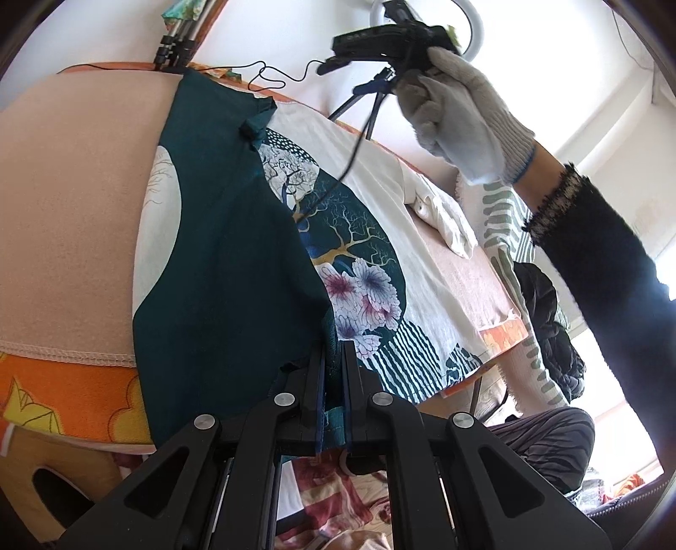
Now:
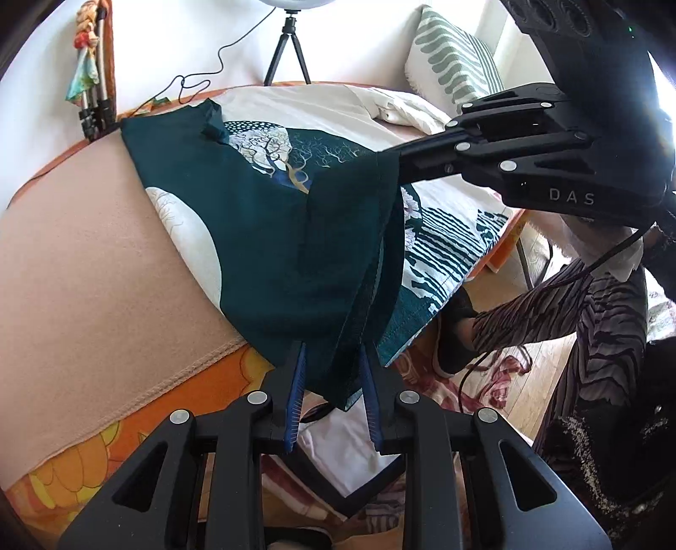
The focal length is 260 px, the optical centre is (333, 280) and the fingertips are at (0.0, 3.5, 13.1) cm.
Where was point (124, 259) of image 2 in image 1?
[93, 200]
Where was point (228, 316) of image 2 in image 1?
[134, 330]
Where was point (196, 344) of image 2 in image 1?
[100, 336]
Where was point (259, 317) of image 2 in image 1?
[154, 353]
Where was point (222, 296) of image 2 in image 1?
[140, 307]
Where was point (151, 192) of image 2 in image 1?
[159, 152]
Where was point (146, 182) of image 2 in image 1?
[163, 139]
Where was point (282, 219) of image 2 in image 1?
[245, 265]
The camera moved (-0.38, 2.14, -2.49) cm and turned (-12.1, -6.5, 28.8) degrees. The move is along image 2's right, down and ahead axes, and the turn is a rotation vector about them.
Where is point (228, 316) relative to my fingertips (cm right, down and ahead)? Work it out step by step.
Same point in image 1: (134, 330)
Lens distortion: too large to triangulate
Depth ~ 14.5 cm
Right of the camera ~ -6.3 cm
Down from the camera ~ 2.1 cm
From the fingertips = (right, down, depth) - fingertips = (-6.3, 2.1, 14.5) - (0.0, 3.5, 13.1) = (-6.3, -1.4, 1.4) cm
Between the fingers? no
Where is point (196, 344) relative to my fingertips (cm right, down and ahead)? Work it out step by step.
Same point in image 1: (100, 336)
Lens distortion: too large to triangulate
Depth ~ 13.7 cm
Right of the camera ~ -8.2 cm
Down from the camera ~ 3.8 cm
From the fingertips = (right, down, depth) - fingertips = (-8.2, 3.8, 13.7) - (0.0, 3.5, 13.1) = (-8.2, 0.3, 0.6) cm
Between the fingers? no
